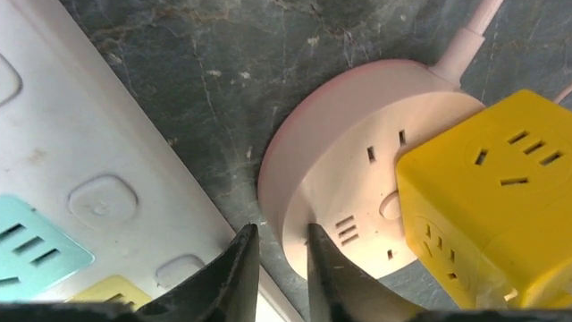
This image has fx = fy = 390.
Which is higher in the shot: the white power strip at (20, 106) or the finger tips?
The white power strip at (20, 106)
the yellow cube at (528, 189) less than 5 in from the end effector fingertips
Yes
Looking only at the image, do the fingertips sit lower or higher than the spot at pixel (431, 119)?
Lower
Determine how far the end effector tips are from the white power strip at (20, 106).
Approx. 94 mm
